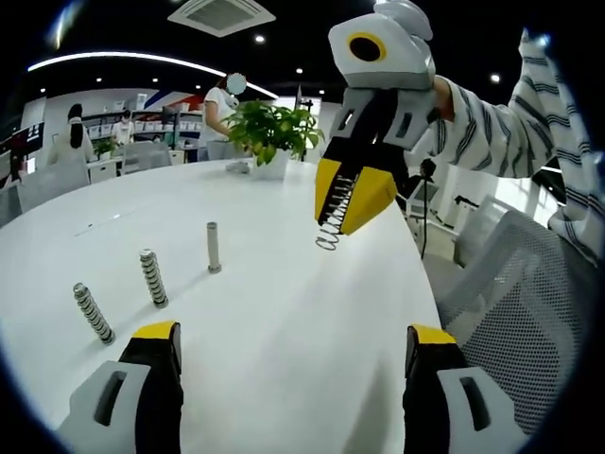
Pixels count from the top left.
Q1. Depth estimate for the potted plant located at (270, 137), please. Use inches.
A1. 26.2 inches.

Q2. Depth estimate for the surface at (152, 134), please. Use inches.
A2. 153.0 inches.

Q3. Depth estimate for the surface at (141, 150), please. Use inches.
A3. 72.1 inches.

Q4. Depth estimate for the surface at (391, 276), please. Use inches.
A4. 10.1 inches.

Q5. Depth estimate for the surface at (288, 350), please. Use inches.
A5. 5.5 inches.

